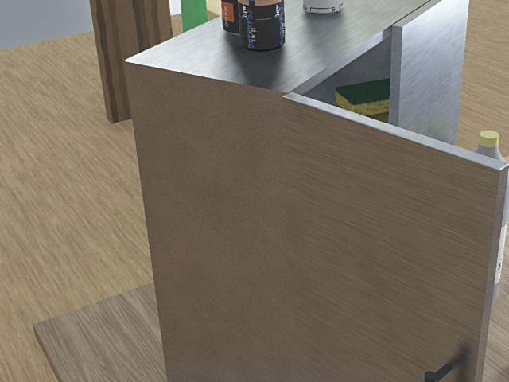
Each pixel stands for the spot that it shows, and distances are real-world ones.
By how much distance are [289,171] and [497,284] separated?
68.7 centimetres

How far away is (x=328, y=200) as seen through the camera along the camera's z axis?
0.78 m

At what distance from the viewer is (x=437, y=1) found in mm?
1040

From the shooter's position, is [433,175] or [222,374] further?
[222,374]

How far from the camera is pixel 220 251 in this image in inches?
36.84

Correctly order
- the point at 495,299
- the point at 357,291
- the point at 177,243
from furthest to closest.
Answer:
1. the point at 495,299
2. the point at 177,243
3. the point at 357,291

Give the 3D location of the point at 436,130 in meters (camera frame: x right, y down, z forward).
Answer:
(0.271, -0.090, 1.155)

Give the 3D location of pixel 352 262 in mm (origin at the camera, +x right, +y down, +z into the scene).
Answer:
(100, 73, 789)

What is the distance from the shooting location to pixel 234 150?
85.2 centimetres

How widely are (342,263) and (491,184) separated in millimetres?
216

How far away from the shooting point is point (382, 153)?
703 mm

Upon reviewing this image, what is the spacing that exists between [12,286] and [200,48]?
2.24 meters

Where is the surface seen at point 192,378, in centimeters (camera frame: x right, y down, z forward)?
(-8.6, 26.2, 108.2)

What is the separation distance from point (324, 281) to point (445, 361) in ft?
0.51

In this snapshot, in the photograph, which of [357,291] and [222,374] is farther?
[222,374]

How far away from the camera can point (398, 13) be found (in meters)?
1.00

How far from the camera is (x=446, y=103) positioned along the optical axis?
1.17 meters

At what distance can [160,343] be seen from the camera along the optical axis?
51.38 inches

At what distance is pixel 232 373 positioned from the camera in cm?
102.7

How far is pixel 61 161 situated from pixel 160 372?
108.40 inches

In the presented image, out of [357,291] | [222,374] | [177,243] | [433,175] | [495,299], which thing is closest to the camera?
[433,175]

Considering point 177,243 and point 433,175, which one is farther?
point 177,243

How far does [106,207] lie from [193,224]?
2.54 meters
